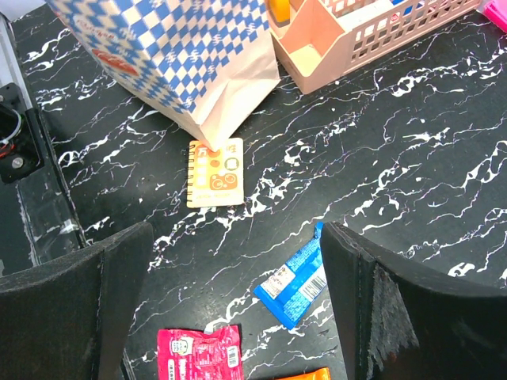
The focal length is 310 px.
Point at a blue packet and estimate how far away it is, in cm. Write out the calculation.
Location: (287, 293)
Edges: (288, 260), (321, 291)
Apparent size = sqrt((321 - 288)**2 + (291 - 260)**2) = 45 px
True size ~ 5.3 cm
Depth = focal length * true size / apparent size = 310 * 5.3 / 45 = 36.5 cm
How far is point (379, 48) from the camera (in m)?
0.468
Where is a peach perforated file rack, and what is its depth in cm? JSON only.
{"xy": [319, 47], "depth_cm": 48.9}
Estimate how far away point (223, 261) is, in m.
0.414
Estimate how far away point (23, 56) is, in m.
0.593
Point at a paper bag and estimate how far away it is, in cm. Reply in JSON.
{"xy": [196, 58], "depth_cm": 32.2}
